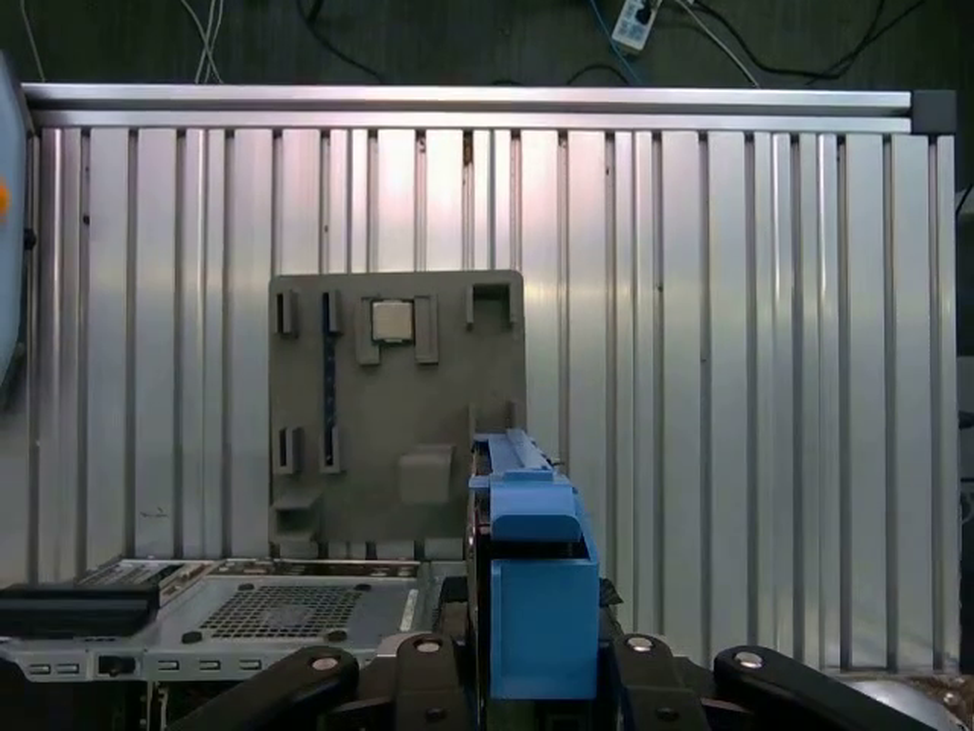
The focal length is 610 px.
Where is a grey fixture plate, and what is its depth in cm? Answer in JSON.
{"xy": [397, 413], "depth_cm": 49.2}
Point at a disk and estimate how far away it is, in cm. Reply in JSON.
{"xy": [531, 596], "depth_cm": 11.3}
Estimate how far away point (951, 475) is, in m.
0.510
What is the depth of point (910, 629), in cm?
50.7
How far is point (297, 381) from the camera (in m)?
0.492
